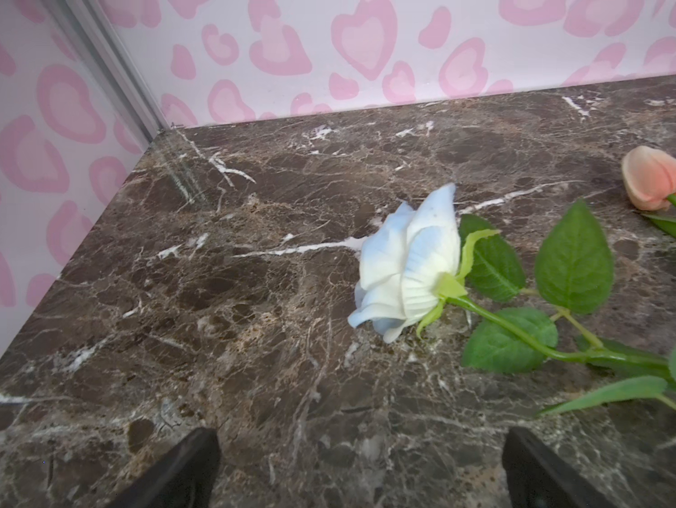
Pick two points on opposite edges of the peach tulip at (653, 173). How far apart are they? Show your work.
True size ~ 4.0 cm
Endpoints: (637, 147), (668, 196)
Apparent size = sqrt((668 - 637)**2 + (196 - 147)**2) = 58 px
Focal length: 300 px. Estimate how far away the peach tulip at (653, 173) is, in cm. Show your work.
Depth = focal length * true size / apparent size = 300 * 4.0 / 58 = 20.7 cm
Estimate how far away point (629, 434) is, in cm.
14.8
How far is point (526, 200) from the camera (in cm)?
24.5
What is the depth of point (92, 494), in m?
0.16
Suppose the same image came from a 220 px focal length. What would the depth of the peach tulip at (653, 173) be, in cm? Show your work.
Depth = focal length * true size / apparent size = 220 * 4.0 / 58 = 15.2 cm
